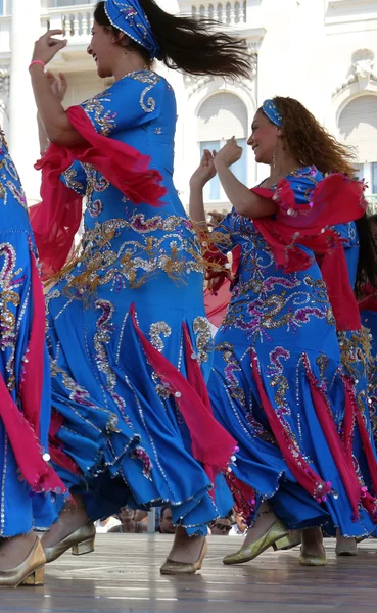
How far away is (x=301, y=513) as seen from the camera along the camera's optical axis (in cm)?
412

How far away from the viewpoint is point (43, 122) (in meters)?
3.34

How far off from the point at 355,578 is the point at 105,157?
1364 mm

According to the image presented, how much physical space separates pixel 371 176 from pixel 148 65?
46.5 feet

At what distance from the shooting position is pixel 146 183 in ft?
10.8

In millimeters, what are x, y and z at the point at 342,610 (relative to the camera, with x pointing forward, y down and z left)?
(2305, 583, -296)

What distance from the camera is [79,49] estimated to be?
756 inches

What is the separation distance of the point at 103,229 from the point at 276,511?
1.28 metres

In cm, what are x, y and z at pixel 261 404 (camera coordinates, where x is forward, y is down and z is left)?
(427, 35, -26)

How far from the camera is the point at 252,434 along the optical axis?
4191mm

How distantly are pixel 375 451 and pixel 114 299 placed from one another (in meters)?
2.07

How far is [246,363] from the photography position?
14.2 ft

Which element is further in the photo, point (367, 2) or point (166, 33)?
point (367, 2)

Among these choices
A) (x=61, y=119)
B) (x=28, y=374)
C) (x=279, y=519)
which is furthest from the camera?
(x=279, y=519)

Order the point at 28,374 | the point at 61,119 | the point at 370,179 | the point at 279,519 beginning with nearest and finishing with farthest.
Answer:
the point at 28,374
the point at 61,119
the point at 279,519
the point at 370,179

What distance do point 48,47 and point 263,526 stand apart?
5.77 ft

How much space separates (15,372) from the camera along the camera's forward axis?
9.01ft

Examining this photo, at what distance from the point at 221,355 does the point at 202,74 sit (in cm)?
110

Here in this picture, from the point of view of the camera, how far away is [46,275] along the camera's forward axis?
368 cm

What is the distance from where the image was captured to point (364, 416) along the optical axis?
4875 millimetres

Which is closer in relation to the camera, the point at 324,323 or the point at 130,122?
the point at 130,122

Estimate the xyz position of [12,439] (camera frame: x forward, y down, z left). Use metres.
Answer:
(2.63, 0.29, 0.38)

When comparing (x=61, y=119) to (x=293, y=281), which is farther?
(x=293, y=281)
